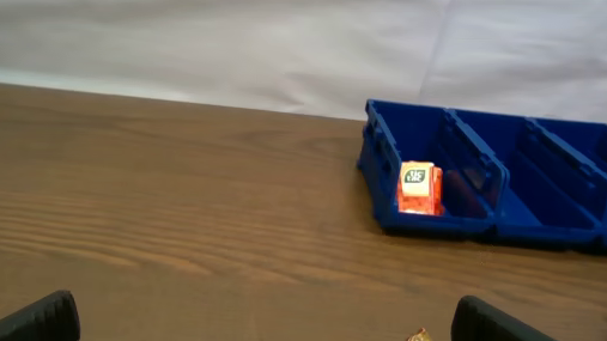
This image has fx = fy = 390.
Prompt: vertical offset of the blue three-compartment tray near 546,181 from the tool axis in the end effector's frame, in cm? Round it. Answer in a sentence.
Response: Move the gripper 11 centimetres down.

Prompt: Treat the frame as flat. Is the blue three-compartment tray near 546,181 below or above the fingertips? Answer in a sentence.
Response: The blue three-compartment tray near 546,181 appears above the fingertips in the frame.

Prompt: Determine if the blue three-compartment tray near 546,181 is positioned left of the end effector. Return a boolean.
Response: False

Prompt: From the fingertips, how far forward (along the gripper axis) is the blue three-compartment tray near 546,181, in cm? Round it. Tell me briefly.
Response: 31 centimetres more.

